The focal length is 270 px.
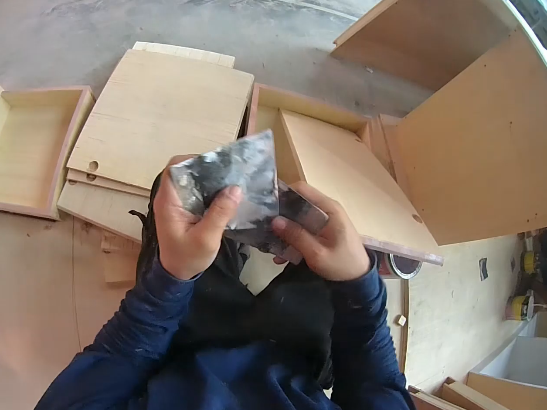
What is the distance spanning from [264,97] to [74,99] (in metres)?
0.613

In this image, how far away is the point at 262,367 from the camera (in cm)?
29.1

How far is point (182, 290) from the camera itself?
0.266 m

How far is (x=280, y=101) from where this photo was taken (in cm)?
85.6

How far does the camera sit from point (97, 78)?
823mm

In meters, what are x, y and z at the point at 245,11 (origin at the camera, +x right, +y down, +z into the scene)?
(-0.082, -0.923, 1.035)

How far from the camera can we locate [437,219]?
943 mm

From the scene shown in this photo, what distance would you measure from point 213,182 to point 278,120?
61.0cm

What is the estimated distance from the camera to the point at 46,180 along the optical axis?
587mm

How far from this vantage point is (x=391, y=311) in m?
0.906

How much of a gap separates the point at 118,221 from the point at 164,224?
1.660ft

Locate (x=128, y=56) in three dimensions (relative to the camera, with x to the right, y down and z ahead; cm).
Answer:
(-46.3, -52.6, 72.2)

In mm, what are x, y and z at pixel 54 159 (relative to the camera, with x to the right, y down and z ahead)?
(-635, -152, 595)

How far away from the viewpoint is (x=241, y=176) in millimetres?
260

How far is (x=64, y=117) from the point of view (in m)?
0.611
